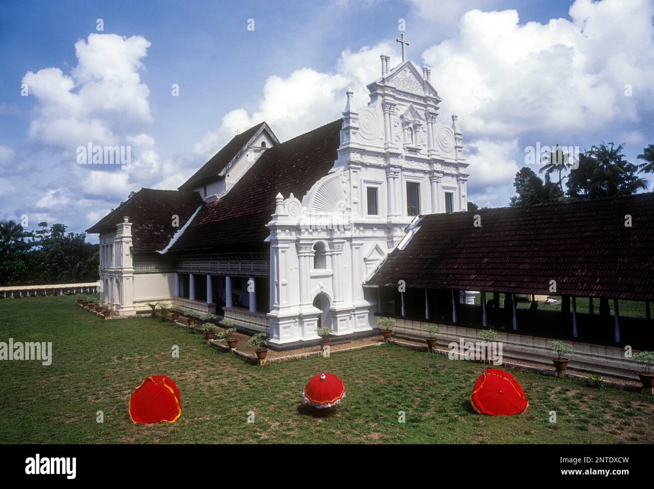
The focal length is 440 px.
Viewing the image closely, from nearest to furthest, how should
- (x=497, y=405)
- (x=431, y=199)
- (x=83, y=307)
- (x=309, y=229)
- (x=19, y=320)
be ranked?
(x=497, y=405), (x=309, y=229), (x=431, y=199), (x=19, y=320), (x=83, y=307)

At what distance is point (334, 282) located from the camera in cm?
1655

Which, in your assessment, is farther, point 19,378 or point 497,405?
point 19,378

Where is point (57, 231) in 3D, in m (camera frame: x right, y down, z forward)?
(-31.36, -1.52, 51.56)

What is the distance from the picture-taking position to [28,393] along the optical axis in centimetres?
1084

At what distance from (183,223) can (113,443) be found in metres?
20.5

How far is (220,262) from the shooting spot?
69.6ft

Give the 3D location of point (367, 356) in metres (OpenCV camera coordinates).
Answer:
(1.29, 3.55, 14.09)

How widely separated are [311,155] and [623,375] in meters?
14.1

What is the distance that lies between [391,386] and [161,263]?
19201mm

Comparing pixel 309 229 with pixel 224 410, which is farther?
pixel 309 229

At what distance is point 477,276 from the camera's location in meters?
13.7

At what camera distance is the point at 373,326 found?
17.4m

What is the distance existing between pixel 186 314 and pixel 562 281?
17.2 metres

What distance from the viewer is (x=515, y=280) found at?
12680mm

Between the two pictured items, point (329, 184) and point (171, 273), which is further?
point (171, 273)

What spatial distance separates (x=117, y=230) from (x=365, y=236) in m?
15.6

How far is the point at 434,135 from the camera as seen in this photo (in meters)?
19.4

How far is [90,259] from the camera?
49000mm

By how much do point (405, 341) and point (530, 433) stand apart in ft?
25.9

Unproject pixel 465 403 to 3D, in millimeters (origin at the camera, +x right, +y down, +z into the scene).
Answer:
(2922, 3364, 9391)

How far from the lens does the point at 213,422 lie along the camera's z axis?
342 inches

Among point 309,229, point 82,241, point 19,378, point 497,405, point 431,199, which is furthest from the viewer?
point 82,241
